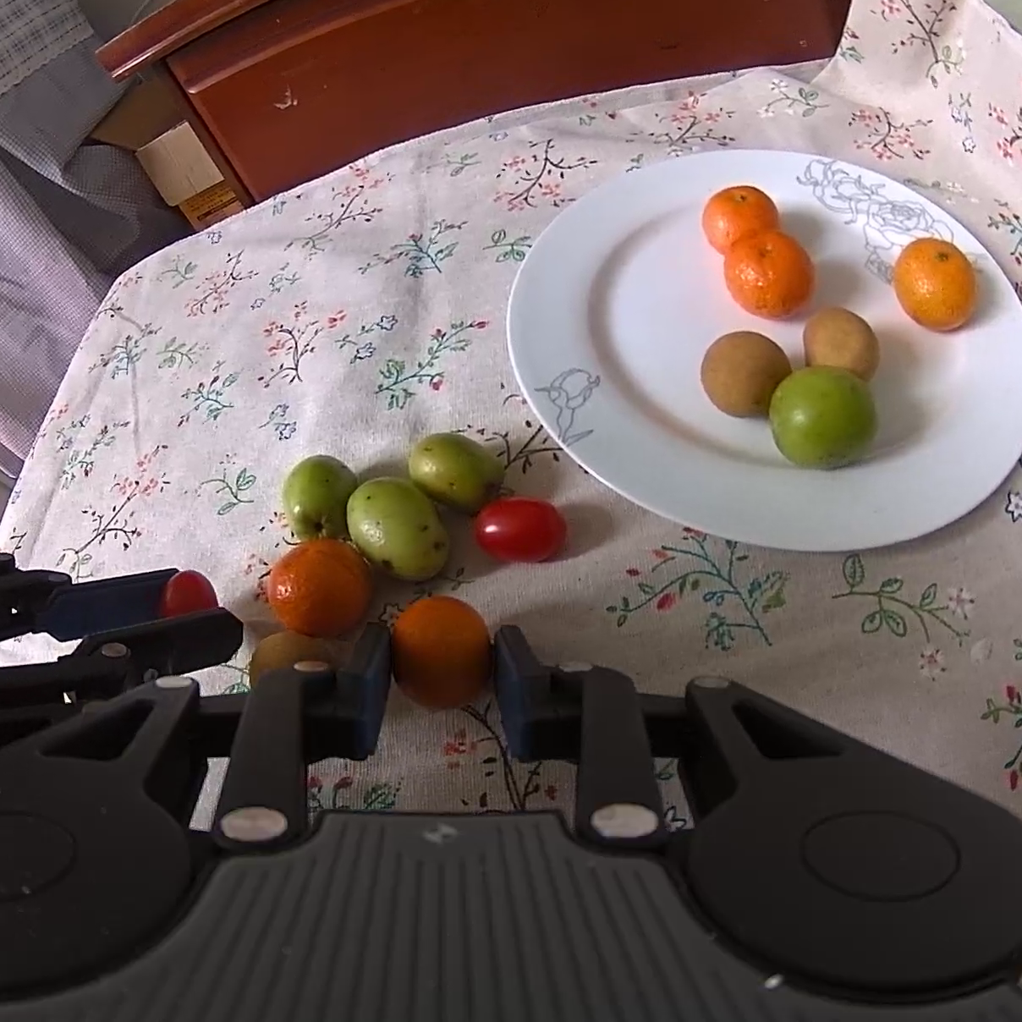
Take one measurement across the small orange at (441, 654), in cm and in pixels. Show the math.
Physical size ≈ 2.7 cm
Endpoints: (439, 594), (444, 709)
Size in pixels = √((444 - 439)² + (709 - 594)²) = 115 px
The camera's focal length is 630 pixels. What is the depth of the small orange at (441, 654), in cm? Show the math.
Distance from the camera = focal length · physical size / size in pixels = 630 · 2.7 / 115 = 14.8 cm
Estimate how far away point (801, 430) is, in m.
0.154
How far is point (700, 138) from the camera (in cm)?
27.9
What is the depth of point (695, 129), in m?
0.285
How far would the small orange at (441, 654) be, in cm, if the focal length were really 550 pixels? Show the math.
Distance from the camera = focal length · physical size / size in pixels = 550 · 2.7 / 115 = 12.9 cm
